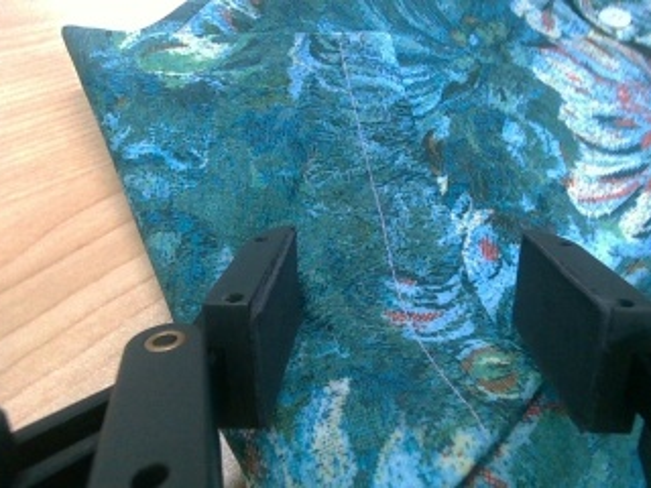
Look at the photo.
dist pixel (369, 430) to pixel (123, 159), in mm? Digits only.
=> 82
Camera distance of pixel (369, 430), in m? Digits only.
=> 0.081
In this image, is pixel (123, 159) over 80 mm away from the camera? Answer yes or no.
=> Yes
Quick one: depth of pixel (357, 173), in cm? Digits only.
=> 11.2
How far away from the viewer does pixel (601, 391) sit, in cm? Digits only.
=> 6.7
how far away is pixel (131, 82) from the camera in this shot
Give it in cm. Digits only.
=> 11.9
